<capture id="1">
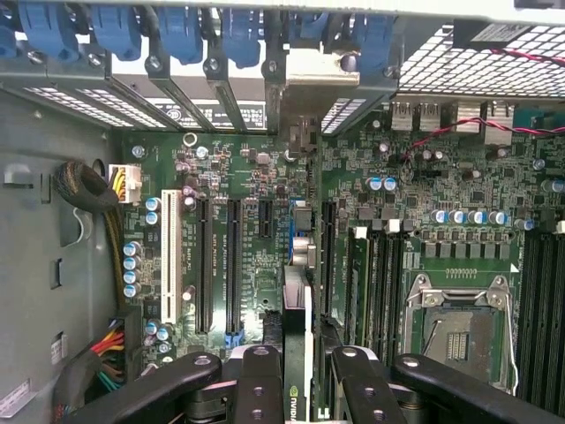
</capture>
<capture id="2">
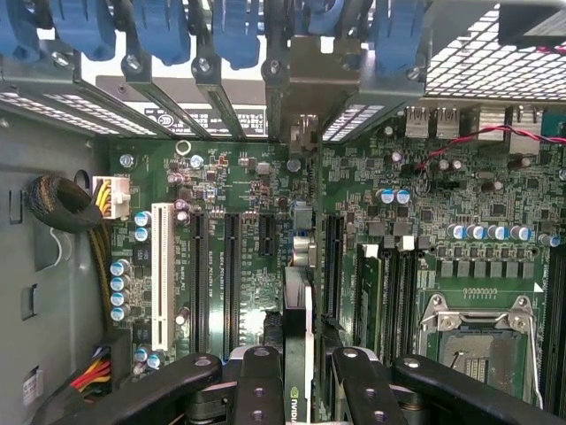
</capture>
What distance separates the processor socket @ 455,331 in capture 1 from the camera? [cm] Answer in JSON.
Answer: {"estimate_cm": 24.1}
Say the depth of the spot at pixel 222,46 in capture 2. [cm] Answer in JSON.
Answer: {"estimate_cm": 9.0}
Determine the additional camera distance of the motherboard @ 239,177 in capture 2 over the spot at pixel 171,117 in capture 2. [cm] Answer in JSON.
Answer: {"estimate_cm": 6.0}
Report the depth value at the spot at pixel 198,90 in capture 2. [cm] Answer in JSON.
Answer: {"estimate_cm": 11.5}
